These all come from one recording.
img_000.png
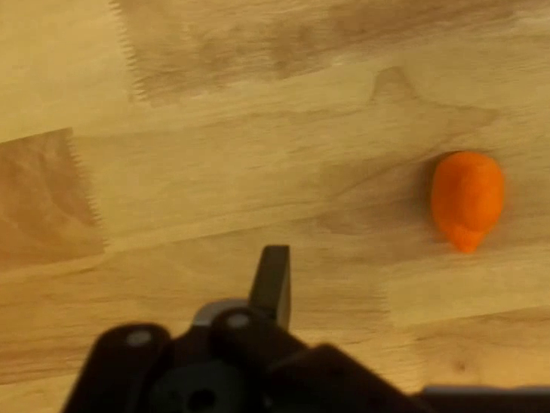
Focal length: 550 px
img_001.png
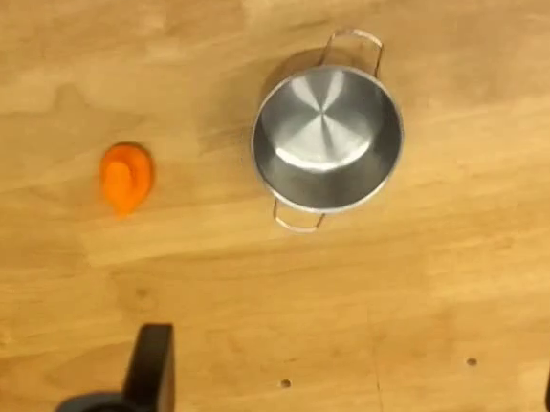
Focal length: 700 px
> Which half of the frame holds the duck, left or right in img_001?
left
